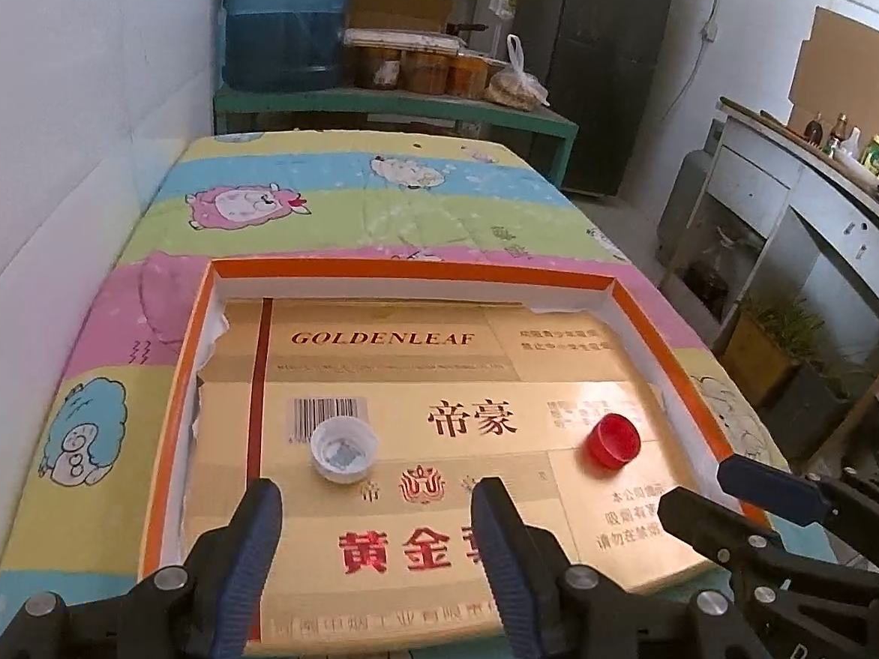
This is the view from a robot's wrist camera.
Query: Is the white bottle cap near [343, 449]'s center x pixel coordinate less than the orange-rimmed box lid's?
Result: yes
Query: If x-coordinates increased from the right edge toward the left edge, would the white bottle cap near [343, 449] have a lower x-coordinate than the orange-rimmed box lid?
Result: no
